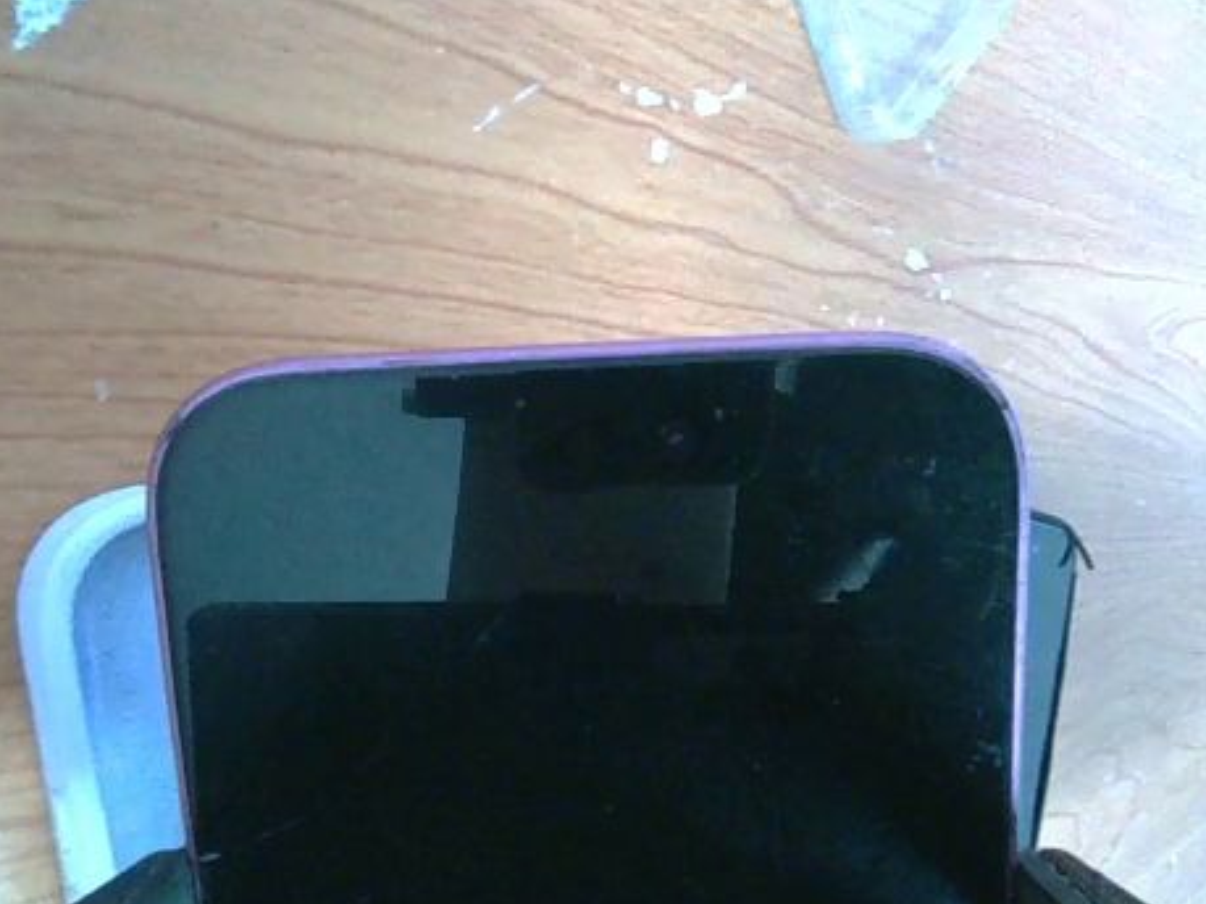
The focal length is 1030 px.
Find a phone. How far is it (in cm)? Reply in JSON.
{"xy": [595, 668], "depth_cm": 8.5}
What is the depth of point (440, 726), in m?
0.086
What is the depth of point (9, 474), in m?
0.115
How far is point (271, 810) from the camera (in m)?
0.086
